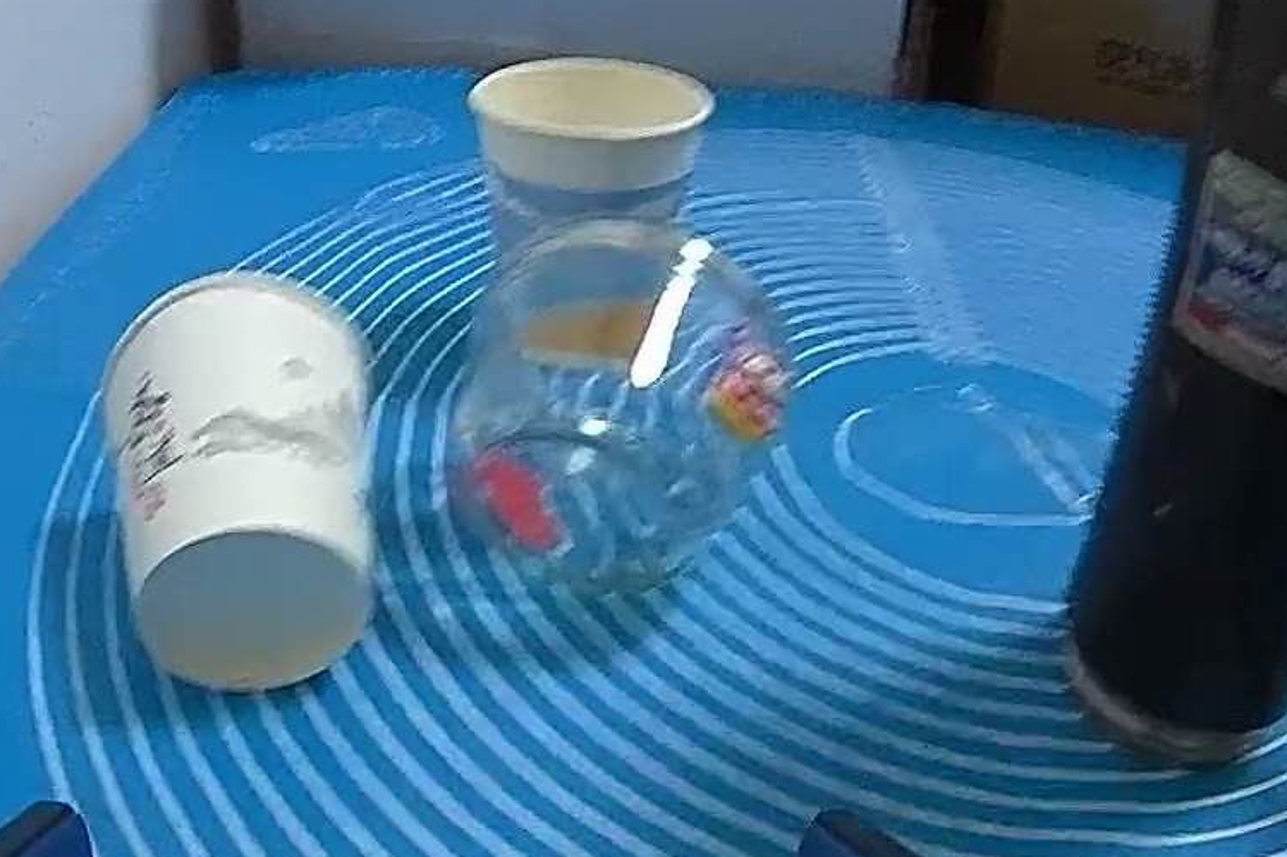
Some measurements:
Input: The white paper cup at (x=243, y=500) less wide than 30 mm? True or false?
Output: false
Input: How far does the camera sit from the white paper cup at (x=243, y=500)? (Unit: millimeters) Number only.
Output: 263
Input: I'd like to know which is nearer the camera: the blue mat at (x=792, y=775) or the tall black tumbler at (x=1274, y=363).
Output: tall black tumbler
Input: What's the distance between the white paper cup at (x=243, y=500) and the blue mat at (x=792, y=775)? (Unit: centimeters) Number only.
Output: 13.1
